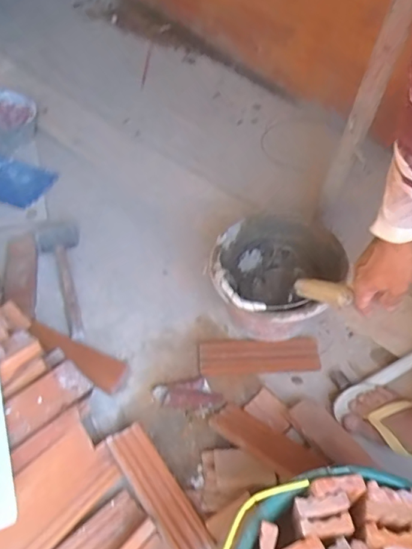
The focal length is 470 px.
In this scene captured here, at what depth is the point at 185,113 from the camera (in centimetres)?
143.3

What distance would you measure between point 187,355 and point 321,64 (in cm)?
98.1

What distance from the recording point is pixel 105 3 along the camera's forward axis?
77.38 inches

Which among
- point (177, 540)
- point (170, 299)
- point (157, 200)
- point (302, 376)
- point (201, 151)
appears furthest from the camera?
point (201, 151)

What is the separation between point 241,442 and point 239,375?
0.145m

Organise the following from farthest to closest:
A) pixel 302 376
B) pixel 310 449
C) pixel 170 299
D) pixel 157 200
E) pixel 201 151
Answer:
pixel 201 151 → pixel 157 200 → pixel 170 299 → pixel 302 376 → pixel 310 449

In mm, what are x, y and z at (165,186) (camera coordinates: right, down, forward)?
(-106, -228, 1241)

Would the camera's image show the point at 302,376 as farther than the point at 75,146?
No

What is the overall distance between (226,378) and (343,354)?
0.245 m

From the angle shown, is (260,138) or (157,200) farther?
(260,138)

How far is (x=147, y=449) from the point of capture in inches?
30.09

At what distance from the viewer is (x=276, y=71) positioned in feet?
5.257

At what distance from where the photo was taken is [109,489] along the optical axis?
2.439 ft

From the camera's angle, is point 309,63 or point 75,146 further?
point 309,63

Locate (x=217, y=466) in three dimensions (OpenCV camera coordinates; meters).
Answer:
(0.018, 0.315, 0.755)

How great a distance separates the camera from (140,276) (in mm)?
1058

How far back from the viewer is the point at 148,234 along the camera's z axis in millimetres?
1135

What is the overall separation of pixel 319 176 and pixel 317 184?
0.034 metres

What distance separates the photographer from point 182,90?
1.505m

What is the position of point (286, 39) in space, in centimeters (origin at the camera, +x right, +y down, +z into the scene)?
(23.2, -67.9, 142.4)

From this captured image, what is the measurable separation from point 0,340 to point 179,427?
345 mm

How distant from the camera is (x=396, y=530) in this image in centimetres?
54.6

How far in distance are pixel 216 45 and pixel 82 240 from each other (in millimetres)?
1019
